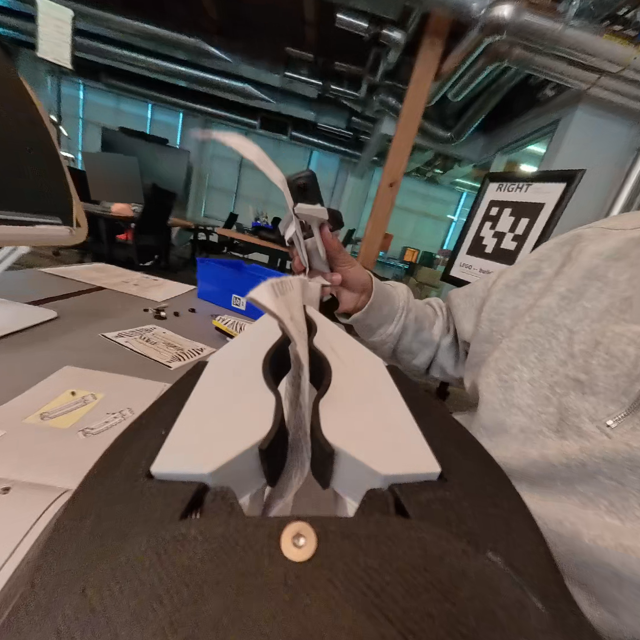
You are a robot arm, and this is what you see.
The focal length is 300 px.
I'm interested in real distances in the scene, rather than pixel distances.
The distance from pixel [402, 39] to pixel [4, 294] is 131 in.
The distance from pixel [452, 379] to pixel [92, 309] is 26 in.
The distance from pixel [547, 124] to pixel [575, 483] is 149 in.
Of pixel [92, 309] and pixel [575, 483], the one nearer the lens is pixel [575, 483].
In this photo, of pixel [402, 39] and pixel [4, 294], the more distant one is pixel [402, 39].
